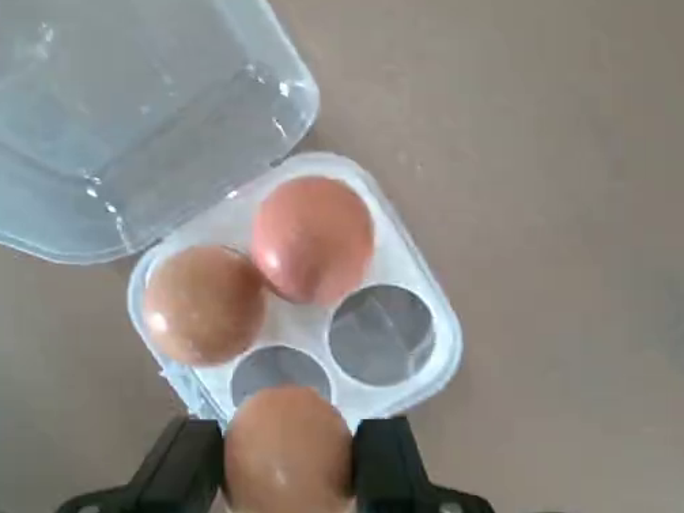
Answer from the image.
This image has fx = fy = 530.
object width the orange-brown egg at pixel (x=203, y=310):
4.1 cm
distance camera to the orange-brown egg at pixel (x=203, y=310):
16.9 cm
